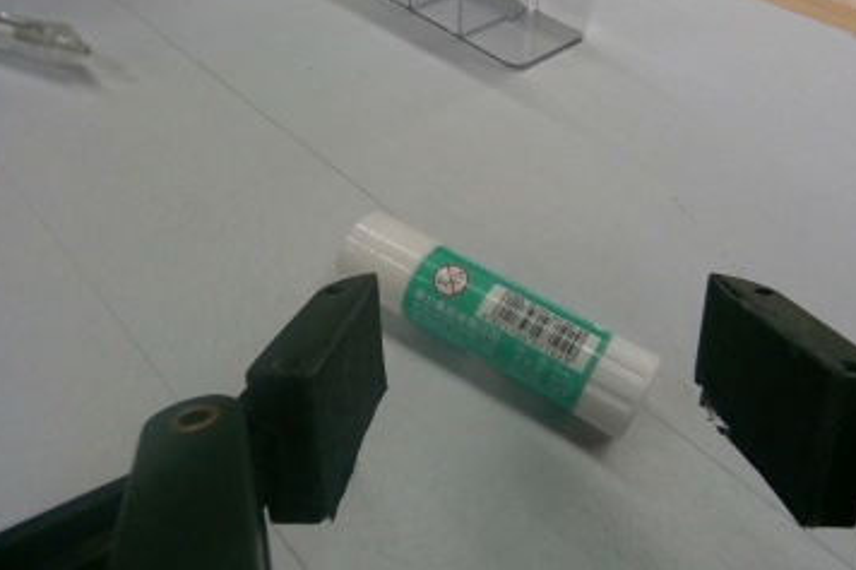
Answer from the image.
Estimate the green label at (539, 342)'s real width, not how big it looks in the image.
Answer: 2.2 centimetres.
Longest visible extent of the green label at (539, 342)?
Answer: 5.6 centimetres.
Give the depth of the green label at (539, 342) relative to the camera.
Answer: 13.9 centimetres.
